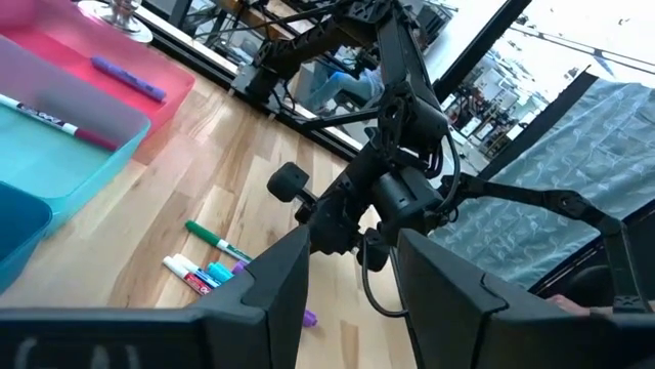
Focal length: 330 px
<question>The pink marker at column 178, row 270 — how much sideways and how much up or down to line up?
a. 175 millimeters to the left / 151 millimeters up b. 175 millimeters to the left / 151 millimeters down c. 175 millimeters to the right / 151 millimeters up d. 175 millimeters to the right / 151 millimeters down</question>
<answer>b</answer>
<question>What's the spacing between the jaw tips and the blue bin at column 26, row 213?
a. 293 millimeters b. 481 millimeters</question>
<answer>a</answer>
<question>How much further along its pointing direction must the tool tip go to reach the level of the pink marker at column 178, row 270?
a. 208 millimeters b. 111 millimeters</question>
<answer>a</answer>
